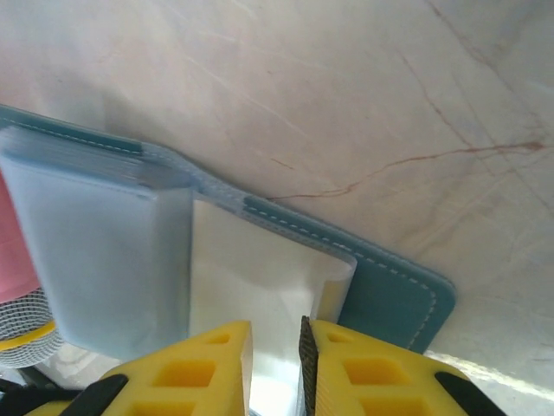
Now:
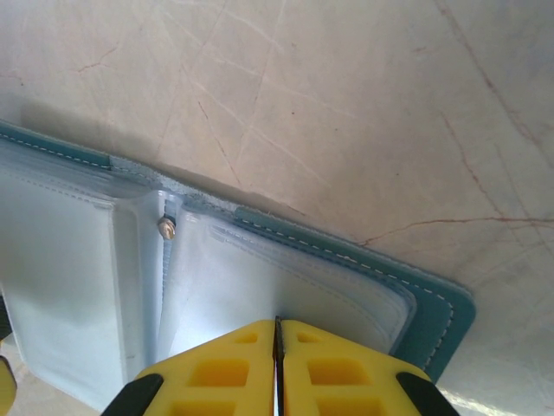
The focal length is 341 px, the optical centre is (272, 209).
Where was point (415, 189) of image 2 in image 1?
[385, 130]
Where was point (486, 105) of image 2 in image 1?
[437, 35]
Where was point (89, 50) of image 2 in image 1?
[104, 42]
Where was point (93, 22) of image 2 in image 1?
[104, 16]
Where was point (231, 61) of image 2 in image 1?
[213, 32]
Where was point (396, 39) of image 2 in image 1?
out of view
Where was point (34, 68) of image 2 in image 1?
[66, 66]
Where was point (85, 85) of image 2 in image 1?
[105, 74]
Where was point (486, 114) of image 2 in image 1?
[439, 45]
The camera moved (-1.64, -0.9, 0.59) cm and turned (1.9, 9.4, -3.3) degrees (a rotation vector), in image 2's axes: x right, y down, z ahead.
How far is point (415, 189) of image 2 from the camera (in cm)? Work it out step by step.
In image 1: (385, 130)
Lens distortion: small
Without the rotation = (385, 130) rotated by (-1.9, -9.4, 3.3) degrees = (329, 149)
Shift in x = 329 - 415 = -86 px
Pixels from centre = 329 - 272 = 57 px
Depth = (focal length · move right - pixels from centre · move ahead) / shift = (341 · (-1.64) - 57 · 0.59) / (-86) = (-559.24 - 33.63) / (-86) = -592.87 / (-86) = 6.9 cm
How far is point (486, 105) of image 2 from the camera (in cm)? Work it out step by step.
In image 1: (437, 35)
Lens distortion: small
Without the rotation = (437, 35) rotated by (-1.9, -9.4, 3.3) degrees = (379, 67)
Shift in x = 379 - 486 = -107 px
Pixels from centre = 379 - 272 = 107 px
Depth = (focal length · move right - pixels from centre · move ahead) / shift = (341 · (-1.64) - 107 · 0.59) / (-107) = (-559.24 - 63.13) / (-107) = -622.37 / (-107) = 5.8 cm
